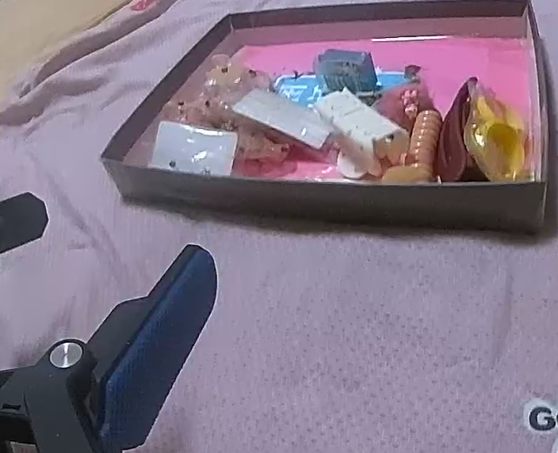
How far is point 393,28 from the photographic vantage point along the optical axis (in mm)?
409

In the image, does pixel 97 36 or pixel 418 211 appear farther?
pixel 97 36

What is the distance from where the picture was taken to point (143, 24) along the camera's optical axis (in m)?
0.602

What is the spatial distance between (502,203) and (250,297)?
148 mm

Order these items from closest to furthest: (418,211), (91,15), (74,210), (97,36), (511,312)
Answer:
(511,312) → (418,211) → (74,210) → (97,36) → (91,15)

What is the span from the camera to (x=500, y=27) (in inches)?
14.36

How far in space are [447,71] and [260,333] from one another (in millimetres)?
254

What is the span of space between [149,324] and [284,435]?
154 millimetres

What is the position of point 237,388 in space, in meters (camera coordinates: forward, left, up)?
(0.245, 0.025, -0.085)

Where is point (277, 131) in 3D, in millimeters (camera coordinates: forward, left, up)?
(331, 2, 64)

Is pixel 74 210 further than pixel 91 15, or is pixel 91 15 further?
pixel 91 15

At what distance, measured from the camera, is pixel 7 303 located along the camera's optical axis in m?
0.337

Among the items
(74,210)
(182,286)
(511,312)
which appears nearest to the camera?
(182,286)

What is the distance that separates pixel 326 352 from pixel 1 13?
4.217 ft

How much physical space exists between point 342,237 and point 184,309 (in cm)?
18.6

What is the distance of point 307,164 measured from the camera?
333mm

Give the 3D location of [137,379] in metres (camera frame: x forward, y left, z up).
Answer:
(0.086, 0.028, -0.029)

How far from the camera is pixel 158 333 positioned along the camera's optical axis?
9.5 cm

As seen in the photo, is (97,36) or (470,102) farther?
(97,36)

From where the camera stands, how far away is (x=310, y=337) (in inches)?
9.87

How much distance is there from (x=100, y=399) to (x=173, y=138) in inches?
10.99

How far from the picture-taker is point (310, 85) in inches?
15.60

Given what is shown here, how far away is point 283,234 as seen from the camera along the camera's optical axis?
0.299m
